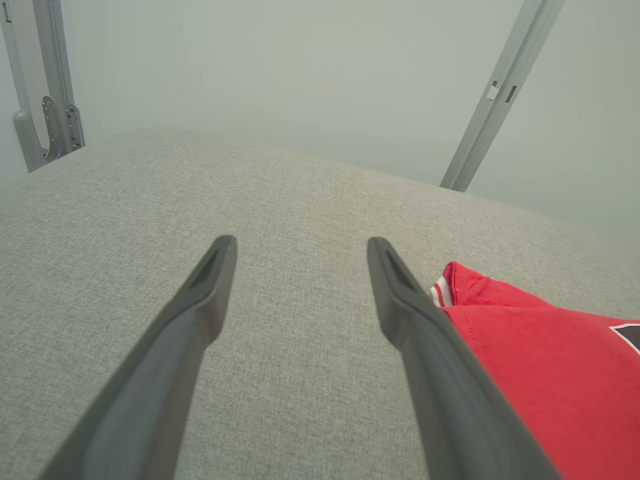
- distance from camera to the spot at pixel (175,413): 6.2 cm
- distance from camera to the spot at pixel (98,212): 27.8 cm
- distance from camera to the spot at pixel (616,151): 75.3 cm
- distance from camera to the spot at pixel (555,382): 21.5 cm
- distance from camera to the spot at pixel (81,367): 17.8 cm
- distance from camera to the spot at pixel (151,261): 24.5 cm
